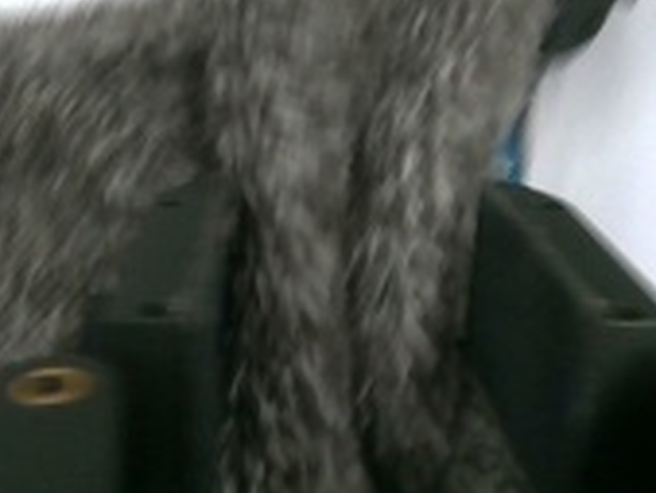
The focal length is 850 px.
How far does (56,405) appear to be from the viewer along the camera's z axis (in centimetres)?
6.6

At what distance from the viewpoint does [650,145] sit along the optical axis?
7.32 inches

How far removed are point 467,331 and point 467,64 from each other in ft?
0.12

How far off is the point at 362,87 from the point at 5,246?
0.06 meters

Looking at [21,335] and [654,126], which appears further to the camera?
[654,126]

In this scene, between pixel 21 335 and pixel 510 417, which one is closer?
pixel 510 417

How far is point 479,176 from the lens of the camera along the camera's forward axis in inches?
4.15

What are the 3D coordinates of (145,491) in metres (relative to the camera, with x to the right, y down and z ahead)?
(-0.016, 0.022, 0.075)

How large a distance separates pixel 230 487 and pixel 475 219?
0.138 ft

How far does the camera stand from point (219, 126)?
0.376 ft

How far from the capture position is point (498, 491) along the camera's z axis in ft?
0.30

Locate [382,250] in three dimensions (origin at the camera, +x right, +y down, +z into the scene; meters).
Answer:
(0.006, 0.000, 0.099)

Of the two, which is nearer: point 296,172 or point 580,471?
point 580,471

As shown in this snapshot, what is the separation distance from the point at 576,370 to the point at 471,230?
3.0 cm

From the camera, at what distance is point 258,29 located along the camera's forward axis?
0.373ft

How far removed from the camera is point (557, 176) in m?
0.18

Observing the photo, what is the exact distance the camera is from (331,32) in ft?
0.38

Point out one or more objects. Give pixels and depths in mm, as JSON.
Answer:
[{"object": "grey fuzzy cloth", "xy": [40, 192], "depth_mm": 130}]
